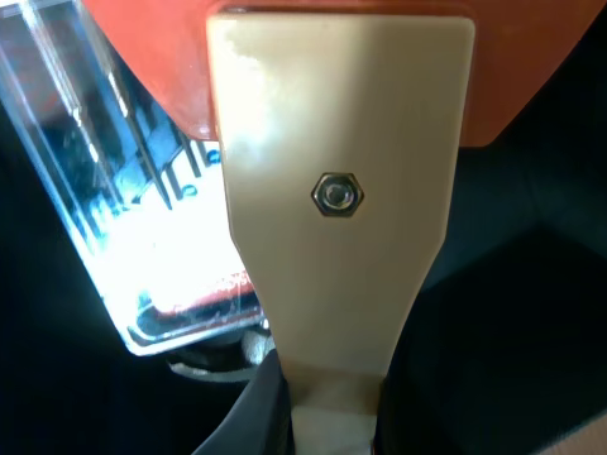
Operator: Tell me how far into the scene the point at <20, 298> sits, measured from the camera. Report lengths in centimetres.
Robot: 14.0cm
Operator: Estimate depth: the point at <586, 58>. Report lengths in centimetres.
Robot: 10.3cm
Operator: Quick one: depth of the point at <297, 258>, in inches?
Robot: 2.5in
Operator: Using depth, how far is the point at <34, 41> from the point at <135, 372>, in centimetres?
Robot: 11.9cm
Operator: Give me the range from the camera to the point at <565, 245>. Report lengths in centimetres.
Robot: 14.9cm
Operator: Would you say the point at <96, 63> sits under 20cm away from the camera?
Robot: Yes
